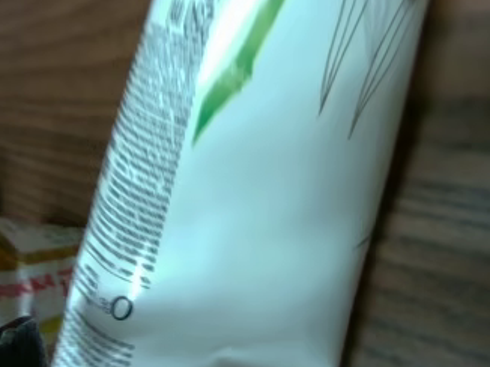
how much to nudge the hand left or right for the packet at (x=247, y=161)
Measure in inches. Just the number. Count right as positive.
-0.2
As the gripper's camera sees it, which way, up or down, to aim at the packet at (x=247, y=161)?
up
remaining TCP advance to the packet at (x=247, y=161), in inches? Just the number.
0.4
